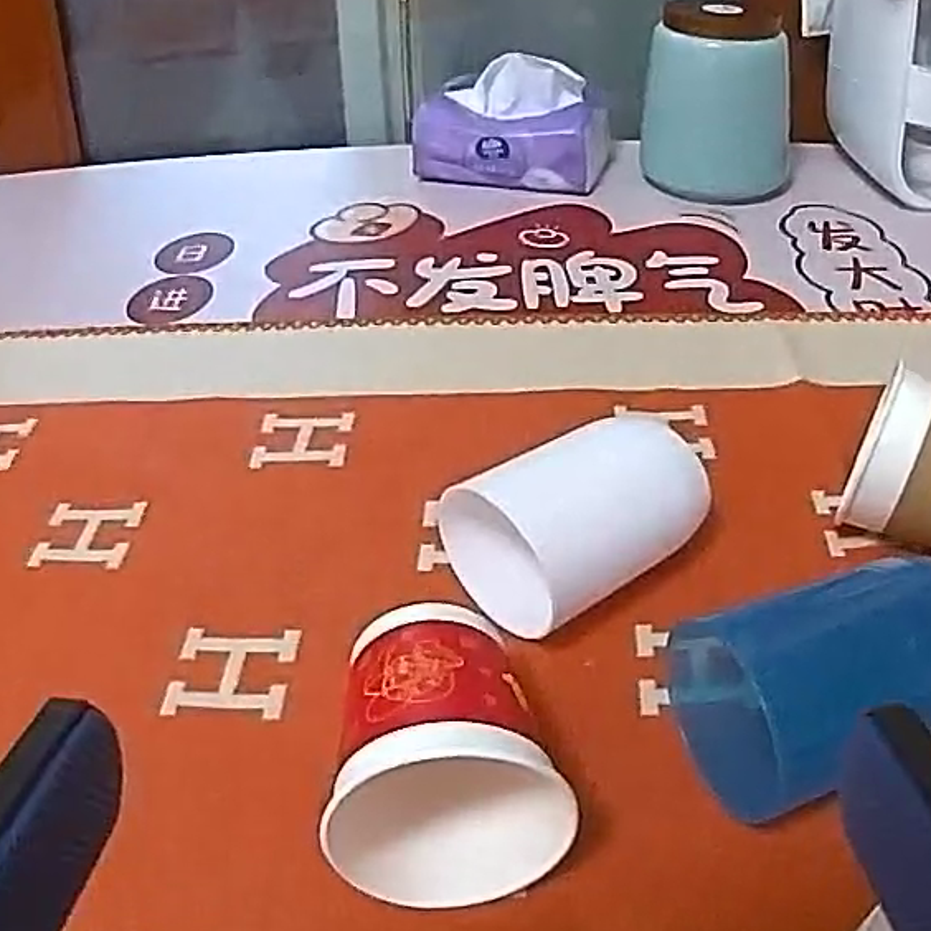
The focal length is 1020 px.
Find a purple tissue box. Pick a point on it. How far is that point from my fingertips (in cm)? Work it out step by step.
Where the fingertips would meet: at (483, 688), depth: about 13.1 cm
Purple tissue box: at (512, 137), depth: about 73.3 cm
Ahead = object depth - fingertip depth = 73.3 - 13.1 = 60.2 cm
Right of the fingertips: about 2.0 cm
Down from the fingertips: about -24.6 cm
Distance = sqrt(ahead^2 + right^2 + down^2) = sqrt(60.2^2 + 2.0^2 + (-24.6)^2) = 65.1 cm
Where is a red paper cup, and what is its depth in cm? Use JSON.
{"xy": [446, 756], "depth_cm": 25.9}
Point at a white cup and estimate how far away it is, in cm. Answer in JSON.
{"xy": [573, 525], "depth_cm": 36.5}
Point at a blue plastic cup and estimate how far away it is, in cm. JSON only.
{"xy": [834, 690], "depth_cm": 28.9}
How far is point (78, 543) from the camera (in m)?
0.433
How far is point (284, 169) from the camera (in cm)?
81.1
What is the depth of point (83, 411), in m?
0.520
